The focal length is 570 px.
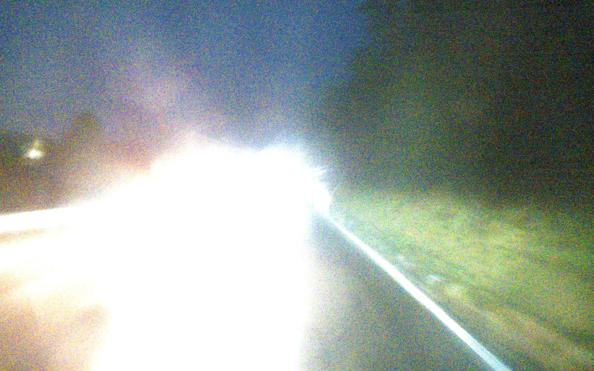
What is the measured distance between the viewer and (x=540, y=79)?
52.4 ft

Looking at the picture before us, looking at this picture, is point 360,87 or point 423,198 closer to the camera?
point 423,198

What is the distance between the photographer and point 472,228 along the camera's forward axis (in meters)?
14.3

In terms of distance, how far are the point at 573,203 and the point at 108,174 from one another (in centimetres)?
1549

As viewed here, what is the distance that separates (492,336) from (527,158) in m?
11.1

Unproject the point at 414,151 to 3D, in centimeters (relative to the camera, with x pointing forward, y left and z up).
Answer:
(2835, -589, 161)

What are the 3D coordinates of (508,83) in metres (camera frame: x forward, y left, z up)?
(18.89, -7.11, 3.27)

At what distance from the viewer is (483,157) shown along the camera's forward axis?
21203 mm

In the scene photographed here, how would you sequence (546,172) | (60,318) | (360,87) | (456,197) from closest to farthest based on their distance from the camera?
(60,318) < (546,172) < (456,197) < (360,87)

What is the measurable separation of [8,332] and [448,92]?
20663mm

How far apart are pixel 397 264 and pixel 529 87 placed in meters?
7.22

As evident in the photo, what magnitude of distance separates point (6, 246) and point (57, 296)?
5.36m

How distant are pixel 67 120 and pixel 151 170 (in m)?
8.80

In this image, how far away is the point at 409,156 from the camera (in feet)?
96.5

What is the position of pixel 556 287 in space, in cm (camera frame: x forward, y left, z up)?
(763, -353, -133)

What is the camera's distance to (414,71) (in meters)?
28.8

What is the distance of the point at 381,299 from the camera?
756 centimetres

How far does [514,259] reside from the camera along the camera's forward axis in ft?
31.3

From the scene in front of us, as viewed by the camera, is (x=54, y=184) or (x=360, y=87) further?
(x=360, y=87)

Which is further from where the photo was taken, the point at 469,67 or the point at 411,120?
the point at 411,120

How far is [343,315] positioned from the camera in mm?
6759

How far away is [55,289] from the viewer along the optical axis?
8.11 meters

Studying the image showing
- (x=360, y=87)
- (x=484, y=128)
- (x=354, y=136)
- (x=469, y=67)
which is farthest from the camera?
(x=360, y=87)
